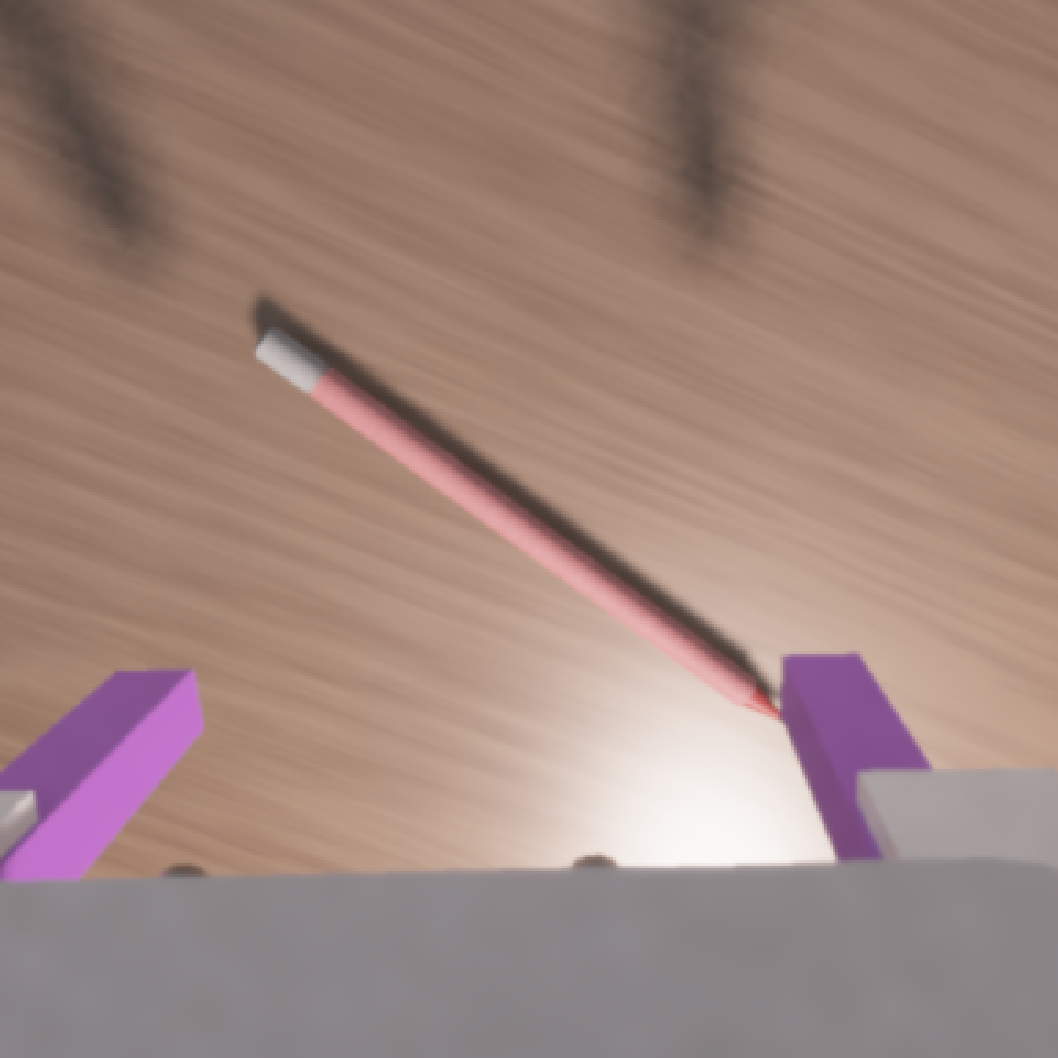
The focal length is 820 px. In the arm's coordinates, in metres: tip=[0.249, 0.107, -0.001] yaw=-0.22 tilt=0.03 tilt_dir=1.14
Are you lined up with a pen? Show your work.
Pen: pixel (509, 520)
Going straight down, the gripper lands at: (522, 560)
Error right in the image ≈ -0.002 m
Error up in the image ≈ 0.012 m
Image right, in the arm's axes = (cos(yaw), sin(yaw)) = (cos(-0.22), sin(-0.22)) = (0.976, -0.218)
Image up, in the arm's axes = (-sin(yaw), cos(yaw)) = (0.218, 0.976)
Move = error right * image right + error up * image up = -0.002 * (0.976, -0.218) + 0.012 * (0.218, 0.976) = (0.001, 0.012) m
Target = tip + move = (0.249, 0.107) + (0.001, 0.012) = (0.250, 0.119) m
Length of the move = sqrt(0.001^2 + 0.012^2) = 0.012 m
Lined up (within 0.02 m)? 0.012 < 0.02, so yes
